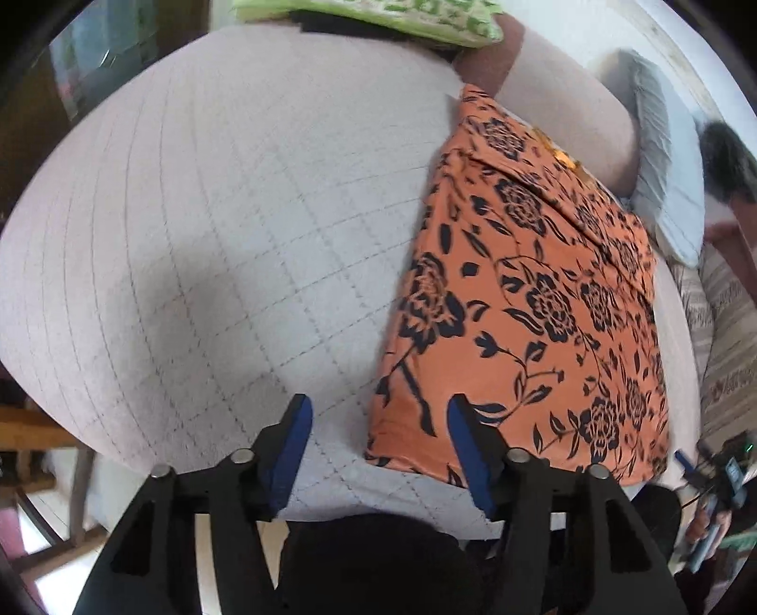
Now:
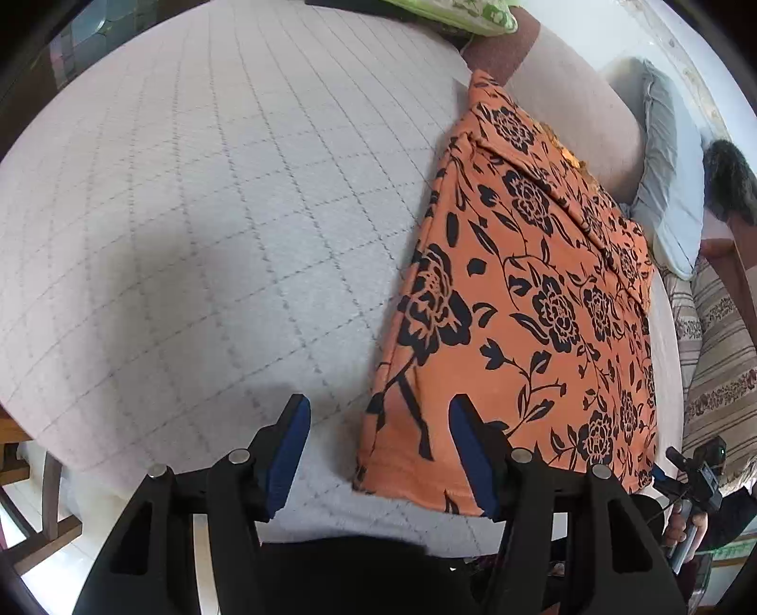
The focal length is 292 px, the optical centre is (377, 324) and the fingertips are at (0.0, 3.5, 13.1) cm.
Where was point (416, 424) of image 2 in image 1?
[417, 401]
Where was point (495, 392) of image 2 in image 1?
[491, 377]
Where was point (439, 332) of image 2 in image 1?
[436, 326]
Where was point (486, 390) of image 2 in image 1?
[481, 376]
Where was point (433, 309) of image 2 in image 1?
[429, 307]
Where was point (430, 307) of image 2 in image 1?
[426, 306]
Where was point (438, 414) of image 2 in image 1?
[436, 396]
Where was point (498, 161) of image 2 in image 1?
[489, 171]
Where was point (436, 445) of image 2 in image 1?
[437, 423]
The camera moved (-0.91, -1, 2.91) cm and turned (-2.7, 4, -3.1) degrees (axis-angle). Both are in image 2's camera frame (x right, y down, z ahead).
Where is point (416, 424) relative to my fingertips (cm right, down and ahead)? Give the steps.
Same point in image 1: (417, 401)
Lens distortion: small
With the camera's turn undone = (417, 401) rotated by (2.7, -4, 3.1) degrees = (392, 387)
Disparity in y = 387 - 424 = -37 px
Pixels from centre = 387 - 324 = 63 px
Depth = (focal length * move down - pixels from centre * move ahead) / disparity = (292 * (-1) - 63 * 2.91) / (-37) = (-292 - 183.33) / (-37) = -475.33 / (-37) = 12.8 cm
Right of the camera: about 1.8 cm
Down from the camera: about 4.6 cm
From the fingertips = (right, down, depth) - fingertips = (1.8, 4.6, 12.8) - (0.0, 3.5, 13.1) = (1.8, 1.1, -0.3) cm
Between the fingers? yes
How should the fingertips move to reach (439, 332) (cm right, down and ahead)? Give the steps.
Same point in image 1: (436, 326)
Lens distortion: small
With the camera's turn undone = (436, 326) rotated by (2.7, -4, 3.1) degrees = (415, 315)
Disparity in x = 415 - 439 = -24 px
Pixels from centre = 415 - 377 = 38 px
Depth = (focal length * move right - pixels from centre * move ahead) / disparity = (292 * (-0.91) - 38 * 2.91) / (-24) = (-265.72 - 110.58) / (-24) = -376.3 / (-24) = 15.7 cm
Right of the camera = (x - centre x) * depth / focal length = (439 - 377) * 15.7 / 292 = 3.3 cm
Down from the camera = (y - centre y) * depth / focal length = (332 - 324) * 15.7 / 292 = 0.4 cm
From the fingertips = (right, down, depth) - fingertips = (3.3, 0.4, 15.7) - (0.0, 3.5, 13.1) = (3.3, -3.1, 2.6) cm
Between the fingers? no
